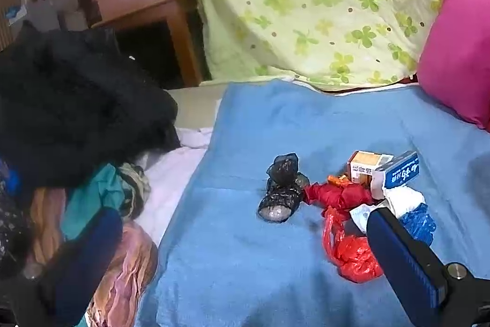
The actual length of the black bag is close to 5.0in.
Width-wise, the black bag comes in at 2.8in.
